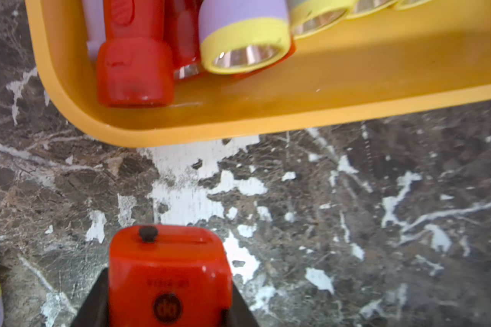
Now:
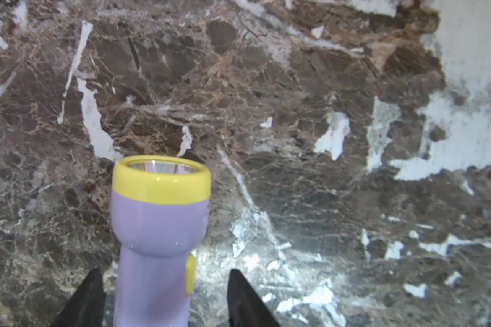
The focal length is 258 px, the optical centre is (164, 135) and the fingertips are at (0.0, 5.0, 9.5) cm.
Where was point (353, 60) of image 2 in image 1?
[97, 173]
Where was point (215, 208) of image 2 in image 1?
[27, 299]
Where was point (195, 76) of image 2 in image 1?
out of view
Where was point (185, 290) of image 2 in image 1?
out of view
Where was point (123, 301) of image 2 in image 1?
out of view
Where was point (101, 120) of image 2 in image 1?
out of view
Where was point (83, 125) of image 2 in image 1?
out of view
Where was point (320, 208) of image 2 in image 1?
[99, 278]
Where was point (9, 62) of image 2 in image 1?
out of view
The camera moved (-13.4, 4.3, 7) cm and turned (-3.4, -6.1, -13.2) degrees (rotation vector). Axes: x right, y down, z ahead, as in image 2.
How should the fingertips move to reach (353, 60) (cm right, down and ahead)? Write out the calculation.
In image 1: (97, 173)
Lens distortion: small
Corrected for the turn = (97, 173) rotated by (3.4, 6.1, 13.2) degrees = (121, 144)
Parallax in x = 121 - 353 = -232 px
Pixels from centre = 121 - 164 = -43 px
Depth = (focal length * move right - pixels from centre * move ahead) / parallax = (258 * (-13.4) - (-43) * 7) / (-232) = (-3457.2 - (-301)) / (-232) = -3156.2 / (-232) = 13.6 cm
Right of the camera: about 10.0 cm
Down from the camera: about -3.7 cm
Offset = (right, down, depth) - fingertips = (10.0, -3.7, 13.6) - (0.0, 5.0, 9.5) = (10.0, -8.7, 4.1) cm
Between the fingers? no
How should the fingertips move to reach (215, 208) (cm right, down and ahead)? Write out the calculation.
In image 1: (27, 299)
Lens distortion: small
Corrected for the turn = (27, 299) rotated by (3.4, 6.1, 13.2) degrees = (35, 241)
Parallax in x = 35 - 215 = -180 px
Pixels from centre = 35 - 164 = -129 px
Depth = (focal length * move right - pixels from centre * move ahead) / parallax = (258 * (-13.4) - (-129) * 7) / (-180) = (-3457.2 - (-903)) / (-180) = -2554.2 / (-180) = 14.2 cm
Right of the camera: about 2.8 cm
Down from the camera: about 3.8 cm
Offset = (right, down, depth) - fingertips = (2.8, 3.8, 14.2) - (0.0, 5.0, 9.5) = (2.8, -1.2, 4.7) cm
Between the fingers? no
